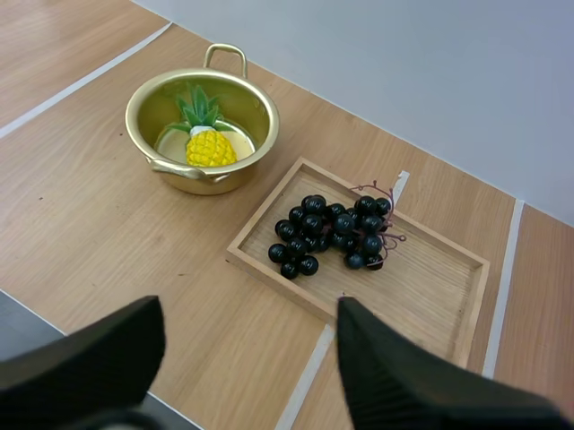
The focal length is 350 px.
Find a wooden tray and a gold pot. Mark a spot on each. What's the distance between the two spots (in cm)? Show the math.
Wooden tray: at (427, 290), depth ≈ 38.7 cm
Gold pot: at (246, 107), depth ≈ 44.3 cm
Difference in the image plane ≈ 30.4 cm
Depth difference = 44.3 − 38.7 = 5.6 cm
Total distance = √(difference in the image plane² + depth difference²) = √(30.4² + 5.6²) = 30.9 cm
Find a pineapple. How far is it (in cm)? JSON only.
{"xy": [208, 148], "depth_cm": 37.7}
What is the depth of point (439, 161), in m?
0.510
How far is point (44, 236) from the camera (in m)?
0.355
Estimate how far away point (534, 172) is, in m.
0.460
